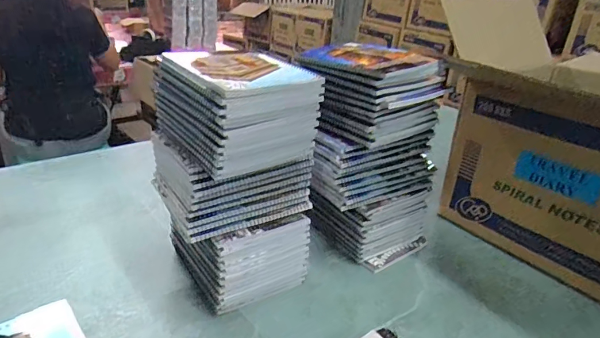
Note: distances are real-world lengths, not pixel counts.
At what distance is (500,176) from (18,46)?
1.77 metres

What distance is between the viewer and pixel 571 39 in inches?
78.46

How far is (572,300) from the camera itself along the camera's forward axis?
733 mm

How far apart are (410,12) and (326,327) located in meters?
2.46

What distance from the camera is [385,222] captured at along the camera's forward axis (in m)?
0.76

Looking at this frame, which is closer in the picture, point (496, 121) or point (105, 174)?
point (496, 121)

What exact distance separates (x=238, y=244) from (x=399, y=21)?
249.0cm

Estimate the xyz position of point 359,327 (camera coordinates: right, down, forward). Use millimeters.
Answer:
(89, 238, 648)

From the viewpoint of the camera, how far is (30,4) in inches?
63.88

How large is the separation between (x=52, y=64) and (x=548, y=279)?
1773 mm

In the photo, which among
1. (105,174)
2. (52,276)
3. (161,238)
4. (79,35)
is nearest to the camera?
(52,276)

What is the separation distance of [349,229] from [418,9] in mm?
2223

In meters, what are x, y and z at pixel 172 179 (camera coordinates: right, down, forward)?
(-0.186, 0.015, 0.632)

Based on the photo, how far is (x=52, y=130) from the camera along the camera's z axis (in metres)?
1.74

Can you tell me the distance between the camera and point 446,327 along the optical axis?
2.132 feet

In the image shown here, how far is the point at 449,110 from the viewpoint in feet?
2.85

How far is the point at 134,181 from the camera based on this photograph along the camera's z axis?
1.01 meters

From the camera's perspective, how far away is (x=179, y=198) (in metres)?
0.61

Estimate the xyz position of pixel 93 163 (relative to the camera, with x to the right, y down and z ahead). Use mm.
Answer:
(-510, -14, 1072)

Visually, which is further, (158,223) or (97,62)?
(97,62)

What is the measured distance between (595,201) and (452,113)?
0.29m

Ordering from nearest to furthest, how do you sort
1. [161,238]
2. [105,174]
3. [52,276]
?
[52,276]
[161,238]
[105,174]
